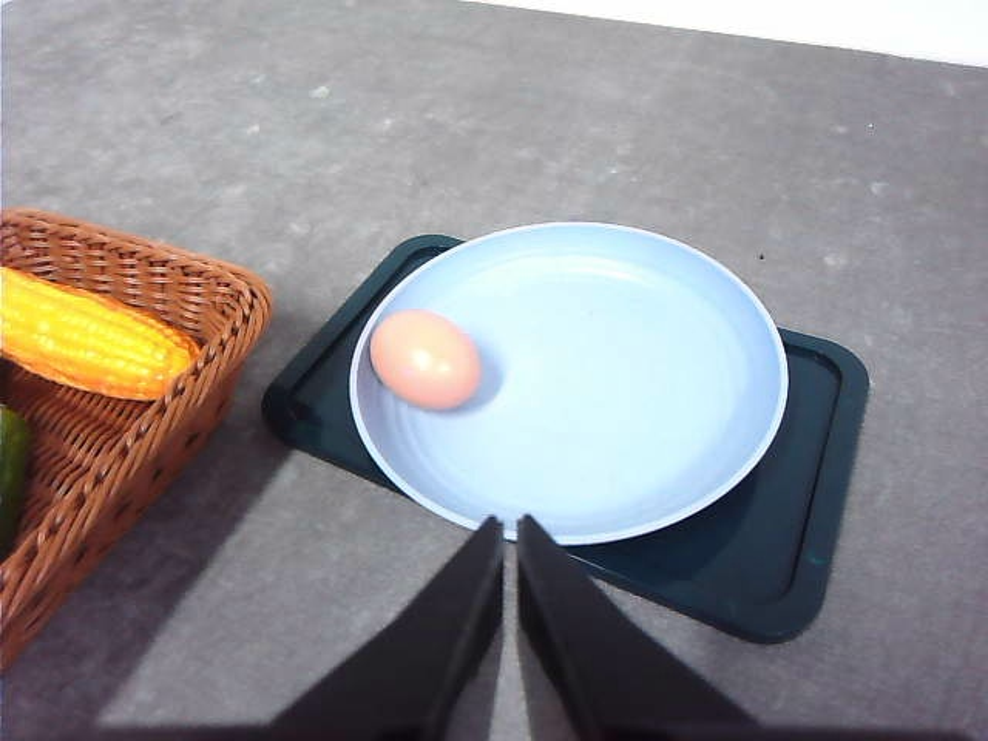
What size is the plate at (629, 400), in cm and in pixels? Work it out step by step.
Actual size ≈ 19.3 cm
Edges: (349, 383), (786, 383)
Size in pixels = 786 - 349 = 437 px
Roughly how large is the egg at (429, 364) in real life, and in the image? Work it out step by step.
Actual size ≈ 5.4 cm
Edges: (384, 319), (466, 401)
Size in pixels = √((466 - 384)² + (401 - 319)²) = 116 px
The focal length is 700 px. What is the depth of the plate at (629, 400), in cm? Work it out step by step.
Depth = focal length × actual size / size in pixels = 700 × 19.3 / 437 = 30.9 cm
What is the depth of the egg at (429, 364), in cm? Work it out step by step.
Depth = focal length × actual size / size in pixels = 700 × 5.4 / 116 = 32.6 cm
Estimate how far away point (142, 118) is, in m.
0.552
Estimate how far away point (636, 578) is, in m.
0.277
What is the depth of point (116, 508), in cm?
27.8
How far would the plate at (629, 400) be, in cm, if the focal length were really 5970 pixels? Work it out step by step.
Depth = focal length × actual size / size in pixels = 5970 × 19.3 / 437 = 263.7 cm
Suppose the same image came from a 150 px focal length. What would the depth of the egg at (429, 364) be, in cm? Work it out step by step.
Depth = focal length × actual size / size in pixels = 150 × 5.4 / 116 = 7.0 cm
